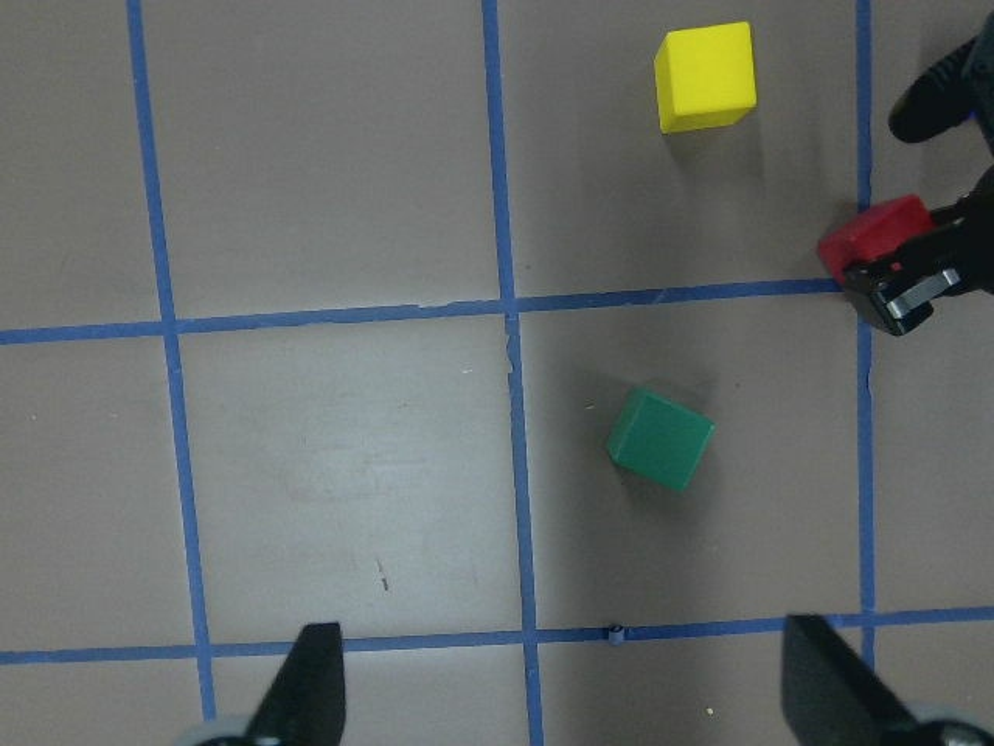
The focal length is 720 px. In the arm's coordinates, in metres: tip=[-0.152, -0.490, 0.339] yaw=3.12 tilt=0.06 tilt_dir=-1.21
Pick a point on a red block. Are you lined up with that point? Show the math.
Red block: at (889, 224)
Spot straight below the gripper: (535, 430)
Gap right in the picture ≈ 0.213 m
Gap up in the picture ≈ 0.130 m
Picture right, in the arm's axes = (cos(yaw), sin(yaw)) = (cos(3.12), sin(3.12)) = (-1.000, 0.022)
Picture up, in the arm's axes = (-sin(yaw), cos(yaw)) = (-0.022, -1.000)
Move = gap right × picture right + gap up × picture up = 0.213 × (-1.000, 0.022) + 0.130 × (-0.022, -1.000) = (-0.216, -0.125) m
New position = tip + move = (-0.152, -0.490) + (-0.216, -0.125) = (-0.368, -0.615) m
Distance to move = √((-0.216)² + (-0.125)²) = 0.250 m
Lined up (within 0.02 m)? 0.250 ≥ 0.02, so no
